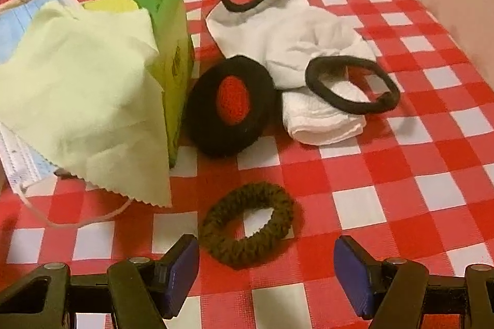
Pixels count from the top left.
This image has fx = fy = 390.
the brown scrunchie depth from viewpoint (centimeters) ... 20
the brown scrunchie breadth (centimeters) ... 6
the green cloth at (75, 90) depth value (centimeters) ... 18
